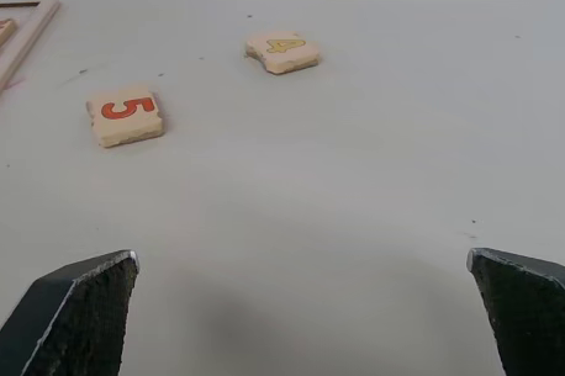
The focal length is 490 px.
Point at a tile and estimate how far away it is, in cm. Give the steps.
Location: (126, 115)
Opposite edges: (92, 123), (159, 108)
Size in pixels = sqrt((159 - 92)^2 + (123 - 108)^2) = 69 px
Actual size: about 2.6 cm
Distance from the camera = focal length * actual size / size in pixels = 490 * 2.6 / 69 = 18.5 cm
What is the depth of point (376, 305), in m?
0.12
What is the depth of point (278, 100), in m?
0.20
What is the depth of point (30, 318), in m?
0.07
